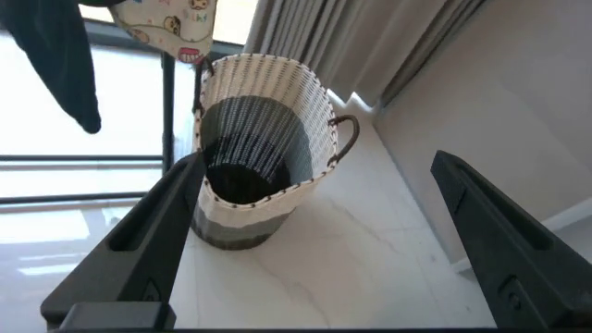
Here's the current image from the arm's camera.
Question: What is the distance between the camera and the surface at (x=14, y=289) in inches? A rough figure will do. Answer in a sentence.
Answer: Relative to the camera, the surface at (x=14, y=289) sits at a depth of 26 inches.

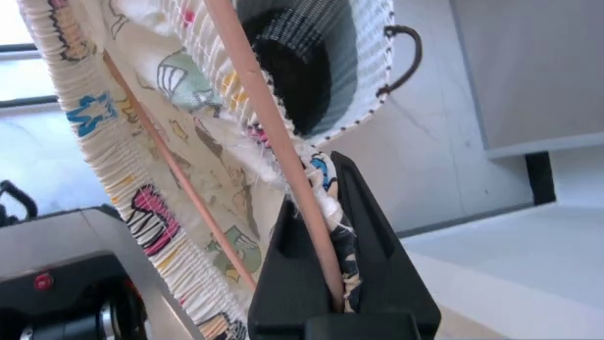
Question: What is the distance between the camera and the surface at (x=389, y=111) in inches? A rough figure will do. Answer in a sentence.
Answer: Relative to the camera, the surface at (x=389, y=111) sits at a depth of 46 inches.

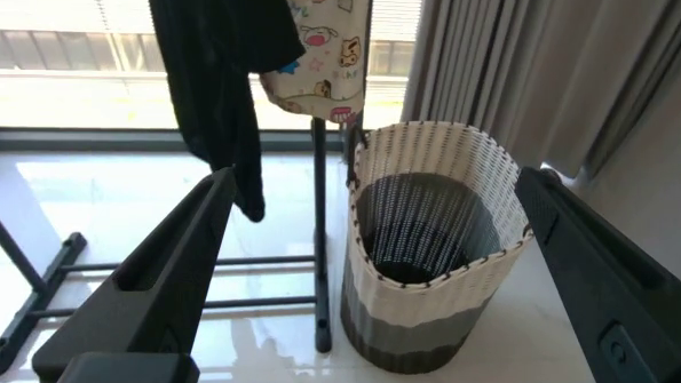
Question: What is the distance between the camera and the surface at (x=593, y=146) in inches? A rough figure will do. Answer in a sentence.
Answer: Relative to the camera, the surface at (x=593, y=146) sits at a depth of 56 inches.

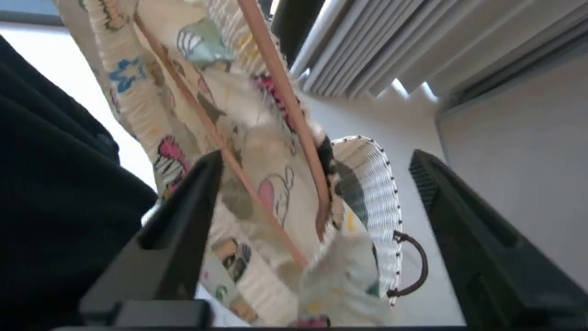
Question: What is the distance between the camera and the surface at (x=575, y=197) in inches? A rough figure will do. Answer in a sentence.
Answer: Relative to the camera, the surface at (x=575, y=197) sits at a depth of 39 inches.

